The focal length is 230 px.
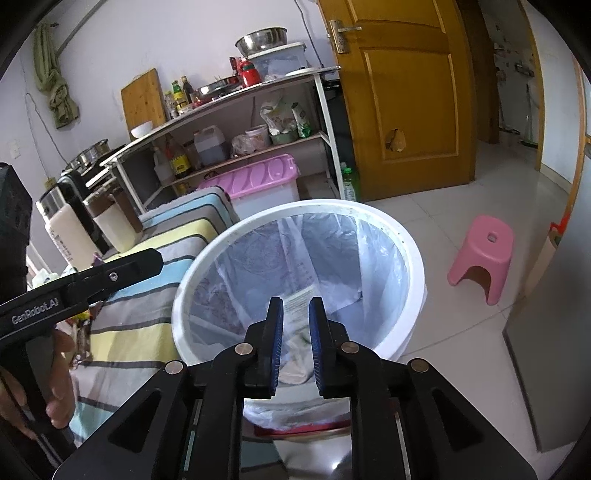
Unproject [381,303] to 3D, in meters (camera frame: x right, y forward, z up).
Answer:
(0.094, 0.226, -0.059)

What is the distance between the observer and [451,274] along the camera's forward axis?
66.9cm

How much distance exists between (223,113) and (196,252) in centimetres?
116.5

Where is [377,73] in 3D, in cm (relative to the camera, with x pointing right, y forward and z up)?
(38.6, 76.1, 80.2)

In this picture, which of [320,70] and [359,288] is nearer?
[359,288]

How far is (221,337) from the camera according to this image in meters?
0.237

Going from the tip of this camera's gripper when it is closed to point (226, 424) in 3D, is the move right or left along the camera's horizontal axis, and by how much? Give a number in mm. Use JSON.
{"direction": "left", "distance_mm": 19}

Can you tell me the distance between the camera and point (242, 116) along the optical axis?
45.18 inches

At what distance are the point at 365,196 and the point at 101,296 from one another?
1.215 metres

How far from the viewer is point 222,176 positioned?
1.149m

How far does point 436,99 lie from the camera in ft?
2.646

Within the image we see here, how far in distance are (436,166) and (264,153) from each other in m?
0.986

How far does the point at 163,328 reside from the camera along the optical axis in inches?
7.62

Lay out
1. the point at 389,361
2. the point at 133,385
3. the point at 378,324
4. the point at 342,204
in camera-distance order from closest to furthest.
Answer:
1. the point at 389,361
2. the point at 133,385
3. the point at 378,324
4. the point at 342,204

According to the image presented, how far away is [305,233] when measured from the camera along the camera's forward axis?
310 mm

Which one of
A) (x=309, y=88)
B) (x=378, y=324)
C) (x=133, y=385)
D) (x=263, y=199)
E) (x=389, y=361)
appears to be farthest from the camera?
(x=309, y=88)

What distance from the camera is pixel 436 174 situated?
1.071m

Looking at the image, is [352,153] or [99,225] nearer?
[99,225]

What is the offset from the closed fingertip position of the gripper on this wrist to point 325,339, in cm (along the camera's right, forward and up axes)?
(1.2, -4.3, 0.0)

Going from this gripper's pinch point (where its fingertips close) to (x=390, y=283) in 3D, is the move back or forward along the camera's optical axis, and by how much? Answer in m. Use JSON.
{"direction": "forward", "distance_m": 0.085}

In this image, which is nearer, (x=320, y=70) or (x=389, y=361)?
(x=389, y=361)

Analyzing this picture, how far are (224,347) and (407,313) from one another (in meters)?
0.182

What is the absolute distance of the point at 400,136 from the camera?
3.138 feet

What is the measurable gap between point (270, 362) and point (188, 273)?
200mm

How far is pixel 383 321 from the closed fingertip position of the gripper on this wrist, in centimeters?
12.4

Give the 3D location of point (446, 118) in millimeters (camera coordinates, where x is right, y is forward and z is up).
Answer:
(816, 864, 695)

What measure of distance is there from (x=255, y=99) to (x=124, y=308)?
128.3cm
